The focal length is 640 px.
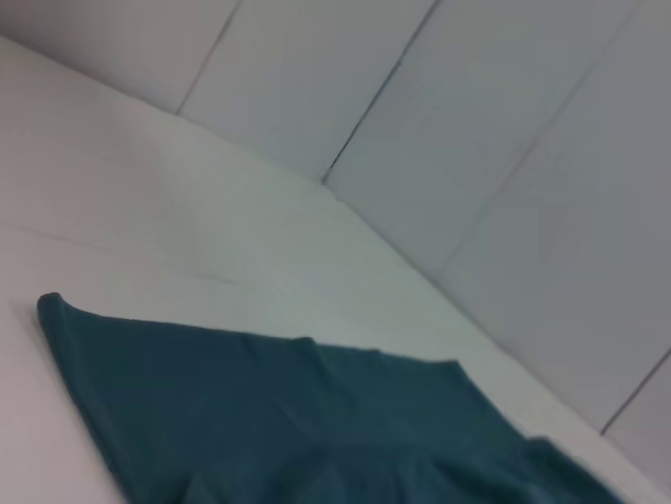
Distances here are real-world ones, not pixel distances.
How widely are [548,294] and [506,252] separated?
110 millimetres

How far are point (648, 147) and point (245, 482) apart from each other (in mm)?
881

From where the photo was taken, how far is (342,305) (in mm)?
785

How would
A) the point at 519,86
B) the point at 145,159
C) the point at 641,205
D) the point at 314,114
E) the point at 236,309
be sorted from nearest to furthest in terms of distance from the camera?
1. the point at 236,309
2. the point at 145,159
3. the point at 641,205
4. the point at 519,86
5. the point at 314,114

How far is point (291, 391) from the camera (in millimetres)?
514

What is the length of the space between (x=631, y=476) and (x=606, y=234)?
36.3 cm

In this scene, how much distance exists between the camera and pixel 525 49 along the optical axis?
1194 millimetres

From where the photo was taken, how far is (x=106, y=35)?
1.034m

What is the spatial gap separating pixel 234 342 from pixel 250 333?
0.126ft

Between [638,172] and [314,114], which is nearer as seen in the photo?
[638,172]

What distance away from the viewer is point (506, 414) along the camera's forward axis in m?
0.781

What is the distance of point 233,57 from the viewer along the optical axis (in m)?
1.170

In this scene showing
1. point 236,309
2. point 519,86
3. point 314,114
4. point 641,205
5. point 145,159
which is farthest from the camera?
point 314,114

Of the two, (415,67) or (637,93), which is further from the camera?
(415,67)

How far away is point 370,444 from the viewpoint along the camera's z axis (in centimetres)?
50.8

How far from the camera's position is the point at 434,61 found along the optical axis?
1.324 metres

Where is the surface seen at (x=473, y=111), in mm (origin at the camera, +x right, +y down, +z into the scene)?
(263, -268, 1237)

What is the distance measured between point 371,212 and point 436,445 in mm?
806

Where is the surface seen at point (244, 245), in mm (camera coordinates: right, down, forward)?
(-109, -8, 771)

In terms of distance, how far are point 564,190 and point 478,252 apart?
0.589 feet

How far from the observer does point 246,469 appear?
38.8 cm

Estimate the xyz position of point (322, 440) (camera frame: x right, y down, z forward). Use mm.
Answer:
(-9, 139, 474)

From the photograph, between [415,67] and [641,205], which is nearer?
[641,205]
